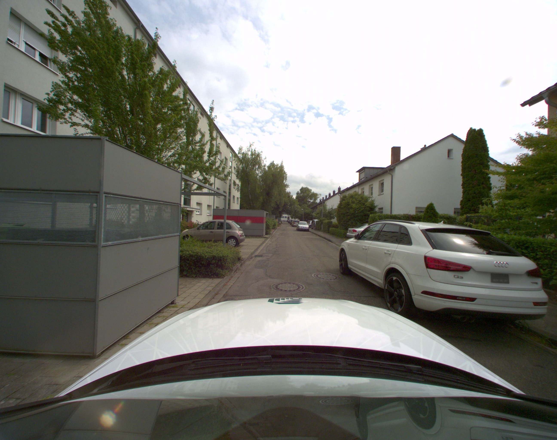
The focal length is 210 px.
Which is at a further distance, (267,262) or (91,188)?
(267,262)

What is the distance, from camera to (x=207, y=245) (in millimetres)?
6339

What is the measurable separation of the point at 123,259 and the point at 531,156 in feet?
25.2

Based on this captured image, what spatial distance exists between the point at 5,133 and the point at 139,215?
57.0 inches

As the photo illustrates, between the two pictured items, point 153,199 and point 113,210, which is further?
point 153,199

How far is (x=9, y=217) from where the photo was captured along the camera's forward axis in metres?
2.21

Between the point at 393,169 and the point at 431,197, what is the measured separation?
3828mm

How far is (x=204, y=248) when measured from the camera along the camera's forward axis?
575 centimetres

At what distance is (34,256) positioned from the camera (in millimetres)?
2165

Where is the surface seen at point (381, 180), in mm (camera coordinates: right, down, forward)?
(9705, -3672, 20346)

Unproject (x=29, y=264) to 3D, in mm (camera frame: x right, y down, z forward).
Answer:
(-2644, 475, 2176)

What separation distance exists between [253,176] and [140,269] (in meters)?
29.2

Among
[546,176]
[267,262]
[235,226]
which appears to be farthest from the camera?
[235,226]

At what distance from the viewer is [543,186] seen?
399cm

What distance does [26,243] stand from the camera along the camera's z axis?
7.15ft

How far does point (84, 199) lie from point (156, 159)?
40.2 inches

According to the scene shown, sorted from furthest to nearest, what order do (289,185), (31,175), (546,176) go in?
(289,185) > (546,176) > (31,175)

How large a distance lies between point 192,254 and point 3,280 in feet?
11.4

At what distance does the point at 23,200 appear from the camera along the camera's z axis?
219 cm

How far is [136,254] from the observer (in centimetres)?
265

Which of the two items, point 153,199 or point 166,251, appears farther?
point 166,251

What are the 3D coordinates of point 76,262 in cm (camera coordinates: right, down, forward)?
(-214, 44, 216)

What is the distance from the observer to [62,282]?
85.1 inches
